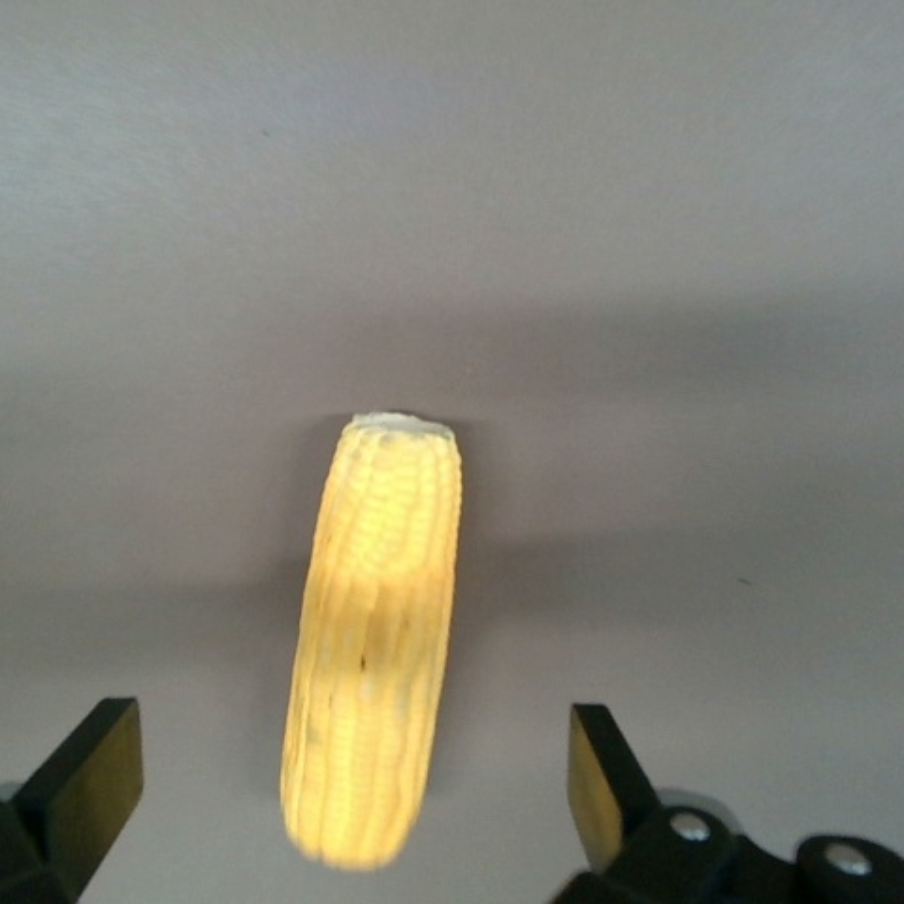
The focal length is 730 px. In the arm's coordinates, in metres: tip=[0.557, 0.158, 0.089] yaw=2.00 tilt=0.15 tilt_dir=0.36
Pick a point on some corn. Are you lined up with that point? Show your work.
Corn: at (370, 667)
Spot straight below the gripper: (372, 615)
Error right in the image: about -0.001 m
Error up in the image: about -0.017 m
Image right, in the arm's axes = (cos(yaw), sin(yaw)) = (cos(2.00), sin(2.00)) = (-0.416, 0.909)
Image up, in the arm's axes = (-sin(yaw), cos(yaw)) = (-0.909, -0.416)
Move = error right * image right + error up * image up = -0.001 * (-0.416, 0.909) + (-0.017) * (-0.909, -0.416) = (0.016, 0.006) m
New position = tip + move = (0.557, 0.158) + (0.016, 0.006) = (0.573, 0.164) m
Length of the move = sqrt(0.016^2 + 0.006^2) = 0.017 m
Lined up (within 0.02 m)? 0.017 < 0.02, so yes
